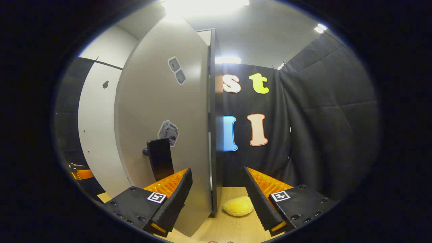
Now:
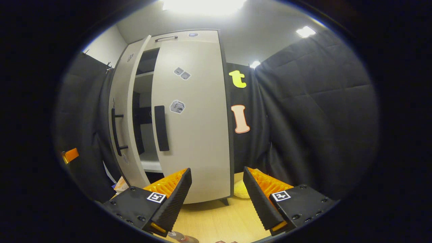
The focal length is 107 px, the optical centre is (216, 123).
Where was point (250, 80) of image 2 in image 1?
[273, 84]
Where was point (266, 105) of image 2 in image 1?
[290, 115]
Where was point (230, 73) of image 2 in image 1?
[250, 77]
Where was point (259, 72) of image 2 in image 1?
[283, 75]
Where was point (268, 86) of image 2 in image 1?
[293, 92]
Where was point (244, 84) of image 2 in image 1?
[266, 89]
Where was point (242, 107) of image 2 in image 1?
[261, 116]
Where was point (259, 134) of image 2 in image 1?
[278, 147]
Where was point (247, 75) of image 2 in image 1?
[270, 79]
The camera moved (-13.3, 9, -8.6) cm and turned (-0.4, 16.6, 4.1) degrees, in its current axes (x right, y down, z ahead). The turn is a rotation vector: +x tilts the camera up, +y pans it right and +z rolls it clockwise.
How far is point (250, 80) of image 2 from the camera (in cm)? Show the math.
Same point in image 1: (273, 84)
Lens distortion: too large to triangulate
Estimated depth ≈ 114.1 cm
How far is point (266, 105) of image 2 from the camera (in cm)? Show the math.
Same point in image 1: (290, 115)
Lens distortion: too large to triangulate
Estimated depth ≈ 103.6 cm
